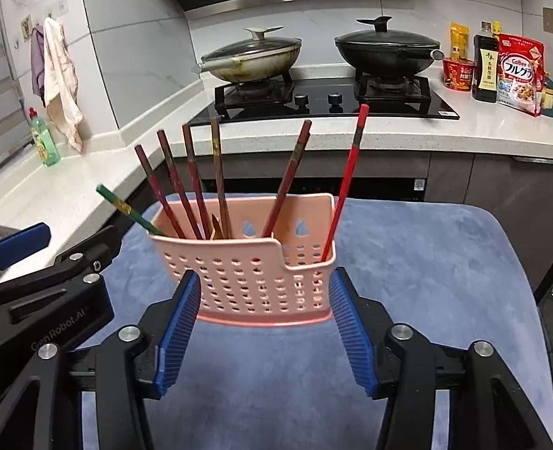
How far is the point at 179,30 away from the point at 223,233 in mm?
1040

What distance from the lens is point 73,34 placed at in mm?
527

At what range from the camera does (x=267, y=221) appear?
0.983ft

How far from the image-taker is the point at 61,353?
61 millimetres

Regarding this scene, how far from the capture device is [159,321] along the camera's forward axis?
0.08 meters

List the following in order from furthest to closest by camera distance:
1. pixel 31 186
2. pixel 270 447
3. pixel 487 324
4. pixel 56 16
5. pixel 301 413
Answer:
pixel 31 186 > pixel 56 16 > pixel 487 324 > pixel 301 413 > pixel 270 447

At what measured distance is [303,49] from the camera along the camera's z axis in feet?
3.28

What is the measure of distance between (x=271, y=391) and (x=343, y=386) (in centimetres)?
7.7

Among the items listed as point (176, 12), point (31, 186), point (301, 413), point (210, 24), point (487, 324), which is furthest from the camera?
point (210, 24)

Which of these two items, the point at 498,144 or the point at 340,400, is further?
the point at 498,144

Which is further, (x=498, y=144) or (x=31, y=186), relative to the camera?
(x=31, y=186)

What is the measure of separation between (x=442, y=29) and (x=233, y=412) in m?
1.29

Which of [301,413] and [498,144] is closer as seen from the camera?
[301,413]

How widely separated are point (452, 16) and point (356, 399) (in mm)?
1251

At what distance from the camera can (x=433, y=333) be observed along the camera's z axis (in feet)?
0.98

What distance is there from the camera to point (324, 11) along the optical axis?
87.8cm

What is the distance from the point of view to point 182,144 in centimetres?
70.0

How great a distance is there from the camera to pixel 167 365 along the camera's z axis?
70 mm

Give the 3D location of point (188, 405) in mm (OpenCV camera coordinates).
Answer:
(-94, 201, 268)

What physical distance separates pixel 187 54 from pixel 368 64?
29.87 inches

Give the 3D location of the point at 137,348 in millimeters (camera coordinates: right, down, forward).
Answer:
(-38, 36, 71)

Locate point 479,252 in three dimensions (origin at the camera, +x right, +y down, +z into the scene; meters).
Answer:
(0.315, 0.048, 0.373)

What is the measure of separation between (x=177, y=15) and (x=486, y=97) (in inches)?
46.48
